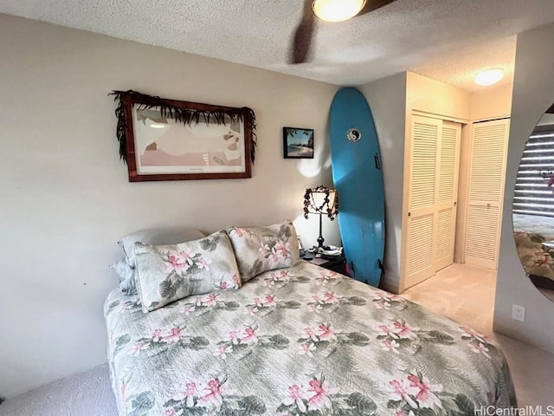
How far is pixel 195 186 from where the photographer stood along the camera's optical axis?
2326 millimetres

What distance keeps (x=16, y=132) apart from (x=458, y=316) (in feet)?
11.8

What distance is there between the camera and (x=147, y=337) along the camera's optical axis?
134cm

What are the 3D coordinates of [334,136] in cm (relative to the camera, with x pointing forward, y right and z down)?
(311, 63, -78)

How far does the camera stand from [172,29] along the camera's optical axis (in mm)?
1855

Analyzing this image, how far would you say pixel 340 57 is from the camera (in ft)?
7.71

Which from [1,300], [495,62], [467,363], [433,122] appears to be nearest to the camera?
[467,363]

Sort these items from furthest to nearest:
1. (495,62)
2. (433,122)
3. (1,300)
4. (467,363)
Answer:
1. (433,122)
2. (495,62)
3. (1,300)
4. (467,363)

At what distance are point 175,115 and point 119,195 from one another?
0.72 metres

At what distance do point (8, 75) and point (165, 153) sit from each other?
3.08 feet

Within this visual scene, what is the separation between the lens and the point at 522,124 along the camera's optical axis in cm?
206

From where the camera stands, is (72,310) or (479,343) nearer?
(479,343)

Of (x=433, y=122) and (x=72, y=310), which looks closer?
(x=72, y=310)

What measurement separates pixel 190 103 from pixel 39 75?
911mm

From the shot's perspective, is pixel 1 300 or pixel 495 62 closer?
pixel 1 300

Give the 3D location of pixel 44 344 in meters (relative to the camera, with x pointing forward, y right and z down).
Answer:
(1.85, -1.50, 0.88)

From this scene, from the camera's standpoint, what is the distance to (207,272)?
1803 mm

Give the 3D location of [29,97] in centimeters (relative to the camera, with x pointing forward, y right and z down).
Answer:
(170, -147, -66)

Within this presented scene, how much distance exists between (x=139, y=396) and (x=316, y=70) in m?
2.69

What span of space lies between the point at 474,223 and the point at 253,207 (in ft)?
9.87

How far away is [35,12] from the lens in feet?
5.31

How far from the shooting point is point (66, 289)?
188 cm

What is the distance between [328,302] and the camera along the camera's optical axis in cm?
165
